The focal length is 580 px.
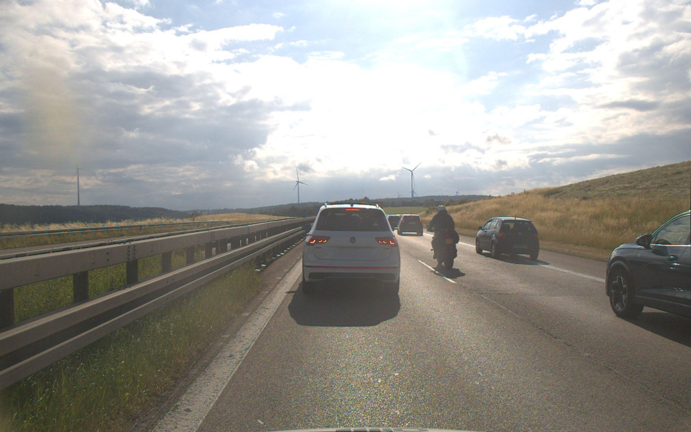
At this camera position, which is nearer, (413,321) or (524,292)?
(413,321)

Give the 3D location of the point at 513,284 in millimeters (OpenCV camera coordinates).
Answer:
(3588, 1521, 12868)

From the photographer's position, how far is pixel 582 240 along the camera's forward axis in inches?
1195

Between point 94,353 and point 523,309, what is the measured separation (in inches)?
266

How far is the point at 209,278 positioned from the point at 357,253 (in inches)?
101

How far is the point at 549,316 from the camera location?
879 centimetres

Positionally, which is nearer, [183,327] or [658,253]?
[183,327]

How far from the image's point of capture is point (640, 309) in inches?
334

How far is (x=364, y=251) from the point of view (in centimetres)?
1014

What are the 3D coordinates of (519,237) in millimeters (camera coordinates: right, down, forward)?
(5869, 841, 20254)

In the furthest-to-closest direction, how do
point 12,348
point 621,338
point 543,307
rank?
point 543,307
point 621,338
point 12,348

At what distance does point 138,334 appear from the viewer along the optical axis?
19.3 feet

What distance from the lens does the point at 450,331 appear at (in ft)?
24.8

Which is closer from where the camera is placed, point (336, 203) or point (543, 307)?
point (543, 307)

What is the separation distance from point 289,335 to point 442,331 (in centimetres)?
197

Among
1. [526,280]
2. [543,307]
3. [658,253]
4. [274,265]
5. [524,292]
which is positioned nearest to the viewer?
[658,253]

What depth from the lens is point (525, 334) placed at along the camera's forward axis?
7.42 m

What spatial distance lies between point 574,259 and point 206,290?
15906mm

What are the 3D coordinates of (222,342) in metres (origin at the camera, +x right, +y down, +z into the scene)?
(-1.50, 1.45, 6.76)

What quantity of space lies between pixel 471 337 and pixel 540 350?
96 centimetres

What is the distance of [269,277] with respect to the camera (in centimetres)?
1377

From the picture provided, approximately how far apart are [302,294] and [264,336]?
3658 mm

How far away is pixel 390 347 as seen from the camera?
6555mm
